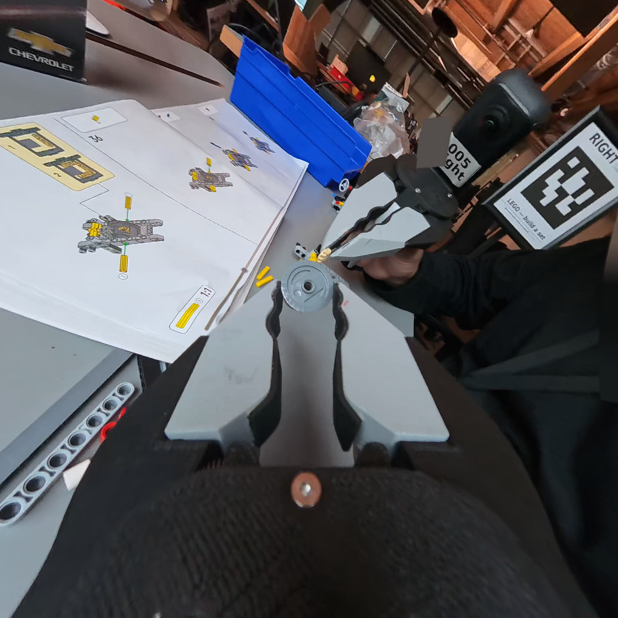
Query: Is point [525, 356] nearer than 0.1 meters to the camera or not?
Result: No.
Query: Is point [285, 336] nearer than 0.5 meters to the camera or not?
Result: Yes.
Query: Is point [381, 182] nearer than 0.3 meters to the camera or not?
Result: Yes.
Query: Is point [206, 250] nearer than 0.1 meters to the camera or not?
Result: No.
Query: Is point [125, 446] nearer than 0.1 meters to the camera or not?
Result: Yes.
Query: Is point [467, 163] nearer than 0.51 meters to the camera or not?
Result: Yes.
